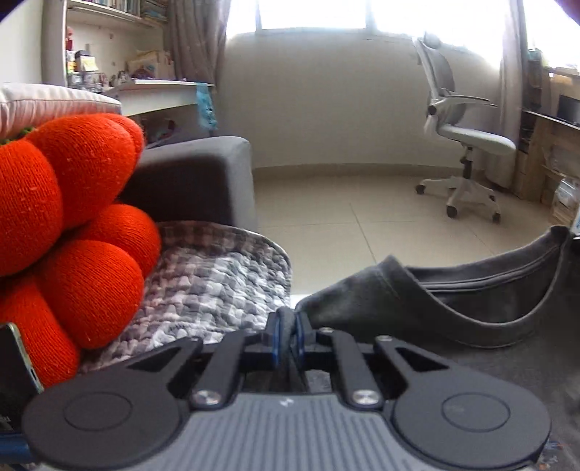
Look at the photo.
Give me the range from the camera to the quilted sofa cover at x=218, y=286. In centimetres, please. Somewhere near 31 centimetres.
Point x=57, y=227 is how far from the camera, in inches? Close to 7 inches.
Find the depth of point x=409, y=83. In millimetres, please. It's 1412 millimetres away.
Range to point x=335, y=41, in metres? 1.30 metres, roughly.
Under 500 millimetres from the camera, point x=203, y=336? Yes
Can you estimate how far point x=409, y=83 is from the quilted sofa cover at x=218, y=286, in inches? I'd say 73 inches.
